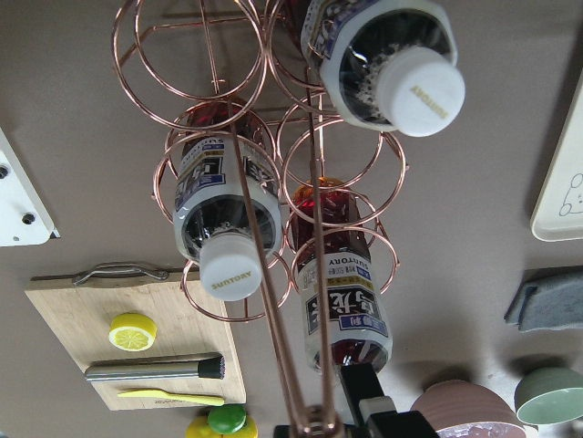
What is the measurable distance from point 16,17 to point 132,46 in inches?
3.50

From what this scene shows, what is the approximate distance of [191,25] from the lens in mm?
339

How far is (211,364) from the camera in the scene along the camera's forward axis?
0.611m

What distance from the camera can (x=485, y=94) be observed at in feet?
1.272

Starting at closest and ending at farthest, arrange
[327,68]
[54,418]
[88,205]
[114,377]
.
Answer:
[327,68] → [88,205] → [114,377] → [54,418]

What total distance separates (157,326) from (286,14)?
0.423 metres

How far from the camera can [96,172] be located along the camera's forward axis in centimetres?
42.4

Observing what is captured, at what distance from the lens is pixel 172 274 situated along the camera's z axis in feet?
1.703

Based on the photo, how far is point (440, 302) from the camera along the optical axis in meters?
0.589

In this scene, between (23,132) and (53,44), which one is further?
(23,132)

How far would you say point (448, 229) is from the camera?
49.8 centimetres

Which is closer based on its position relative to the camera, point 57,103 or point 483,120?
point 57,103

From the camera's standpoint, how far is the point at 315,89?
0.349 m

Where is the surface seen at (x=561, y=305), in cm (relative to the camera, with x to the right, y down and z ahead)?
(37.6, 11.6, 58.9)

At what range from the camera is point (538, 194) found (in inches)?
18.49

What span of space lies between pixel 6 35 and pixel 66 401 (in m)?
0.625

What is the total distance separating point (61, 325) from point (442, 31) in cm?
56.6

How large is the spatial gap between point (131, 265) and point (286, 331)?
24.0 centimetres

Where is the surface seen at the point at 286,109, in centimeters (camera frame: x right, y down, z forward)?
(-0.5, -10.3, 39.0)

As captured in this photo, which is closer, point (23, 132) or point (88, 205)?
point (23, 132)

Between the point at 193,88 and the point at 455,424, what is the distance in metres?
0.604

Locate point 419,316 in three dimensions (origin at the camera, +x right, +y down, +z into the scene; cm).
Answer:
(18.3, 13.5, 60.8)

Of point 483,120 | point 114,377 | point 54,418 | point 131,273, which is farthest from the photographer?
point 54,418
